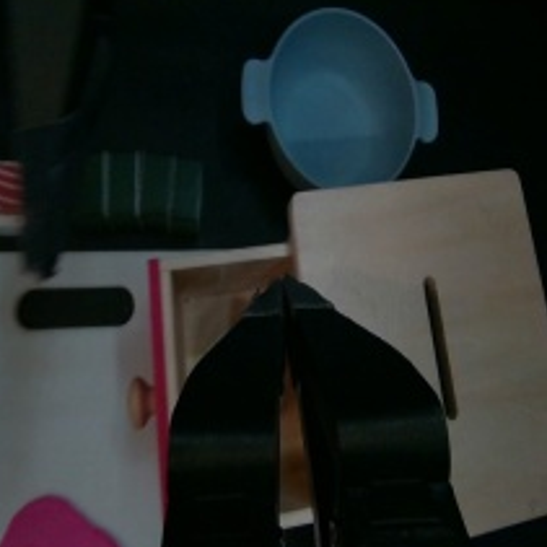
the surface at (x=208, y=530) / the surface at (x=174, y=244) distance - 25.8 centimeters
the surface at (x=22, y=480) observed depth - 27.2 centimeters
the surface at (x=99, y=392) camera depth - 28.8 centimeters
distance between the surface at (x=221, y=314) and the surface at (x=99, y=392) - 9.6 centimeters
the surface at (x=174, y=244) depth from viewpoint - 31.3 centimeters
